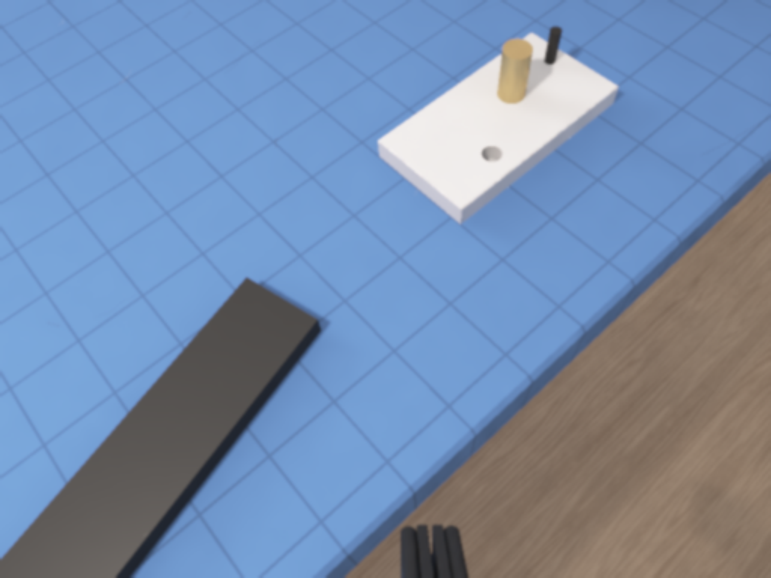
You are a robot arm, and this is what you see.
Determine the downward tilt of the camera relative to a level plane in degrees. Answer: about 60°
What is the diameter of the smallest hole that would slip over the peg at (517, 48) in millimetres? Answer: about 11 mm
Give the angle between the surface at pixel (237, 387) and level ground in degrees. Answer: about 0°
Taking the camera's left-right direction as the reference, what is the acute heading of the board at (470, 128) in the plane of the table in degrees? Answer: about 41°
